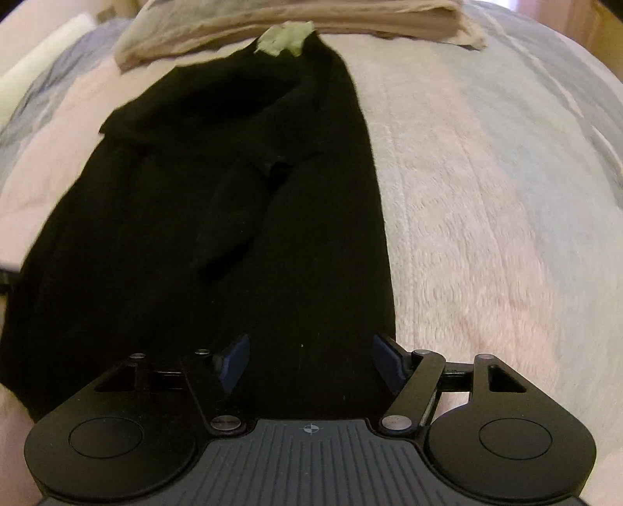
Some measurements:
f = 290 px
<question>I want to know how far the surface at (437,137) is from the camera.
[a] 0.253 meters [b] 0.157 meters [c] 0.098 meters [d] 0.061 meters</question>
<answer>[a] 0.253 meters</answer>
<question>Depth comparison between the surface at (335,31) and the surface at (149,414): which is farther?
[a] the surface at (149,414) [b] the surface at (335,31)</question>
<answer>[b] the surface at (335,31)</answer>
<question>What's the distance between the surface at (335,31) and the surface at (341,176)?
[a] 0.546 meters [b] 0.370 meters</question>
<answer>[b] 0.370 meters</answer>
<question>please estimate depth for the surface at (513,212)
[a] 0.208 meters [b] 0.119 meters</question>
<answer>[a] 0.208 meters</answer>
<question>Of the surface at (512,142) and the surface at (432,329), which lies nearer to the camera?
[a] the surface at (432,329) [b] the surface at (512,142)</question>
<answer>[a] the surface at (432,329)</answer>
